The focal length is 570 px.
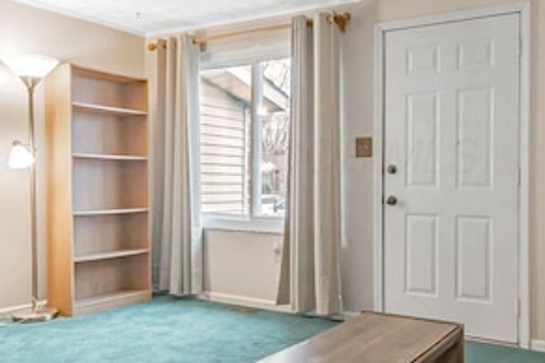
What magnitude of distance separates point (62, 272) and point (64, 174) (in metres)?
0.71

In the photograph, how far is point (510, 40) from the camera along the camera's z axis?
3.32 metres

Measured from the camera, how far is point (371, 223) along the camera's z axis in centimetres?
396

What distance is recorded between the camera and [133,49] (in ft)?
17.1

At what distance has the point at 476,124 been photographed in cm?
348

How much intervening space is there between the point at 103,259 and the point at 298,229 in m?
1.71

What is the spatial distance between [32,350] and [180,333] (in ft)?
2.72

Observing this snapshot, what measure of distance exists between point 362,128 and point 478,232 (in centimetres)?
110

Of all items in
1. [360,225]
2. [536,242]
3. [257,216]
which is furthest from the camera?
[257,216]

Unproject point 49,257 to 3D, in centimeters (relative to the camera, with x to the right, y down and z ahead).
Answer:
(-163, 56, 461)

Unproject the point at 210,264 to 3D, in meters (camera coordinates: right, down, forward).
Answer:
(-0.49, 0.69, 4.95)

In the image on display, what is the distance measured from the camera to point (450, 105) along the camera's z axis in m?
3.58

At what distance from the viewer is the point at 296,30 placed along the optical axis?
417 centimetres

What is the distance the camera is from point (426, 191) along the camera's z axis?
3695mm

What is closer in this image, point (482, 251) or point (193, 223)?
point (482, 251)

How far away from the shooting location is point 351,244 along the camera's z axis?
4.09 meters

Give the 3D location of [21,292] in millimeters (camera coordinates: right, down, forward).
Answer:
(-1789, 801, 4523)

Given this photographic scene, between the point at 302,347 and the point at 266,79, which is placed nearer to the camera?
the point at 302,347

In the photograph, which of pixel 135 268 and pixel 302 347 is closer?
pixel 302 347

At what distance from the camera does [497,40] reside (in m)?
3.38

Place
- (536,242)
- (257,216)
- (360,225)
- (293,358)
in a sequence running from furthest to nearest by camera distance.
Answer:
(257,216), (360,225), (536,242), (293,358)

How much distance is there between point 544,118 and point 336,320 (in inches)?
77.4

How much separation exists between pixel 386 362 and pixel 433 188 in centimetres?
194
